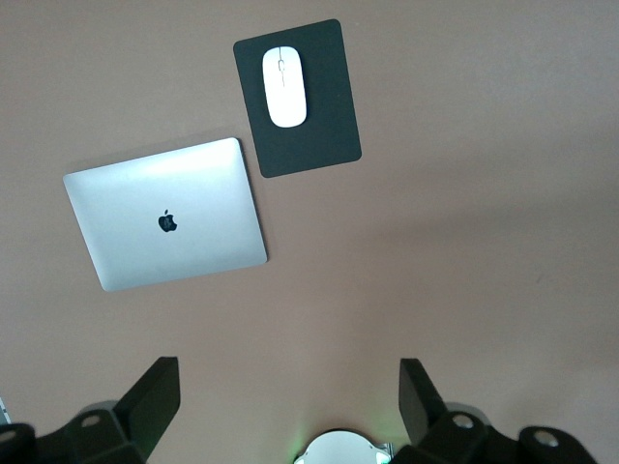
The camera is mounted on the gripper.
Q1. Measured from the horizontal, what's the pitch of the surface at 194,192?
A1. 1°

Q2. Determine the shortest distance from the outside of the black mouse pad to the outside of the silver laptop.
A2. 2.1 centimeters

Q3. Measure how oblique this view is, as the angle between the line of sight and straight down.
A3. 14°

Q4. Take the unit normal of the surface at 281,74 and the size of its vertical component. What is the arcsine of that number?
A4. 89°

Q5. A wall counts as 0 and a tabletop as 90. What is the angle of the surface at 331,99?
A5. 89°

